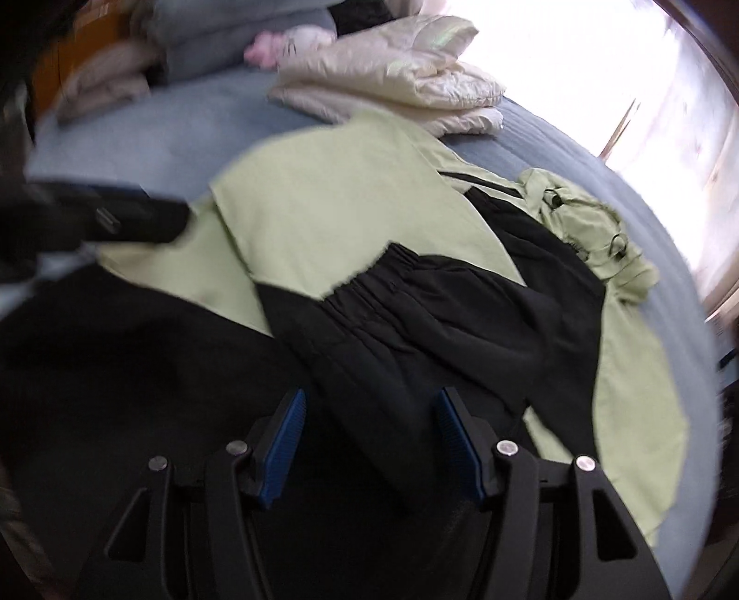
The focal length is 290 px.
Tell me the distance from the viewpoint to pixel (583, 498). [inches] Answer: The camera is 1.7 inches from pixel (583, 498).
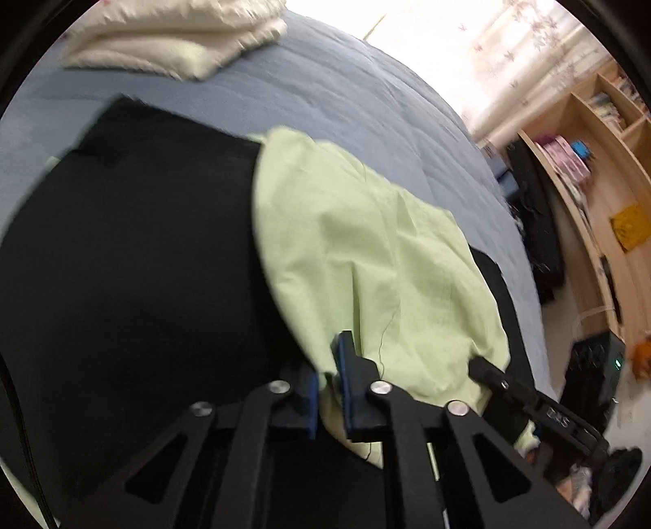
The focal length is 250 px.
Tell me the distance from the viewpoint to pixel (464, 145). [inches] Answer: The camera is 24.4 inches from pixel (464, 145).
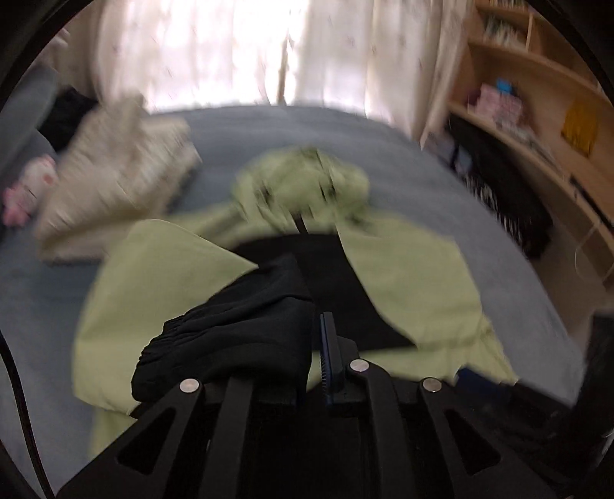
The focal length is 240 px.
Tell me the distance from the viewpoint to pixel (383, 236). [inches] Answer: The camera is 15.0 inches from pixel (383, 236).
